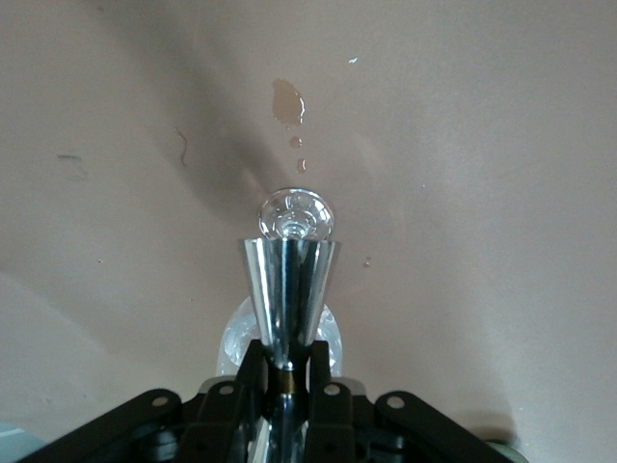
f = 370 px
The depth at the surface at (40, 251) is 0.38 m.
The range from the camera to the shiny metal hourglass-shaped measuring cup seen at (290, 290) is 0.13 m.
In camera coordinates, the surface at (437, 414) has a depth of 0.11 m.
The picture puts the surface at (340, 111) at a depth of 0.28 m.
